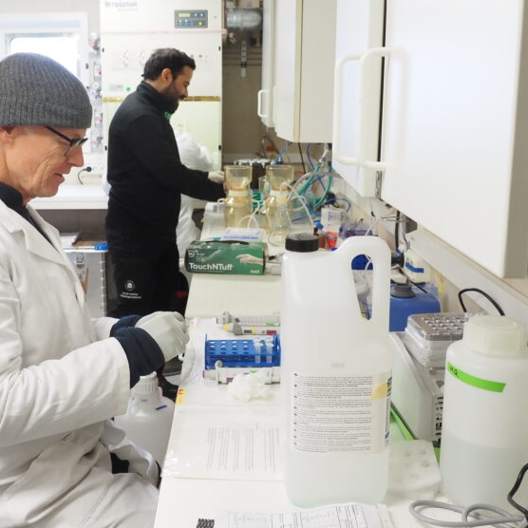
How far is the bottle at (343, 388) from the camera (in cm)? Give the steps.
Edges: (345, 239), (345, 502)
True span ≈ 36.0 cm
Apparent span = 502 − 239 = 263 px
Focal length ≈ 670 px
Depth = focal length × true span / apparent span = 670 × 36.0 / 263 = 91.7 cm
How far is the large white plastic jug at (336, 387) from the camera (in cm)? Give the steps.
Edges: (344, 239), (342, 503)
True span ≈ 36.1 cm
Apparent span = √((344 − 342)² + (503 − 239)²) = 264 px
Depth = focal length × true span / apparent span = 670 × 36.1 / 264 = 91.6 cm
